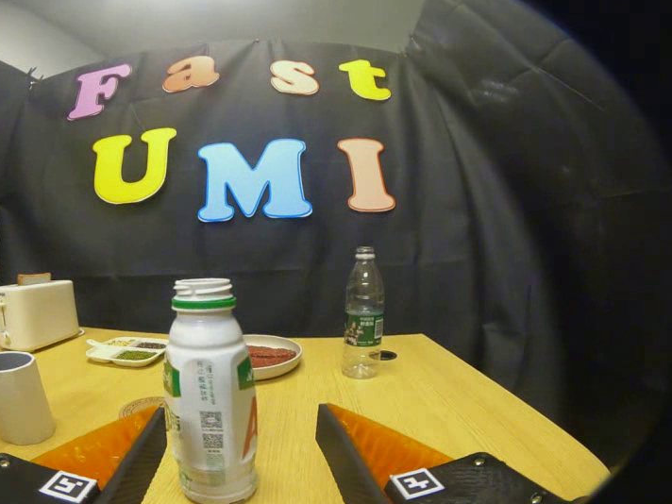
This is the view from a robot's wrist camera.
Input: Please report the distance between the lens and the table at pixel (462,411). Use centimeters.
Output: Roughly 30.8 cm from the viewpoint.
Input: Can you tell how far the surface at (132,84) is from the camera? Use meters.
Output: Estimated at 0.878 m.
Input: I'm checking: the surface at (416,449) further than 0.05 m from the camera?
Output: yes
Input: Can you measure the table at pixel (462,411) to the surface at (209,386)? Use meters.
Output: Around 0.314 m.
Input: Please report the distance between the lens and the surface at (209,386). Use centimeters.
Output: It's roughly 13.8 cm from the lens.
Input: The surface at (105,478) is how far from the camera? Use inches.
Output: 1.9 in.
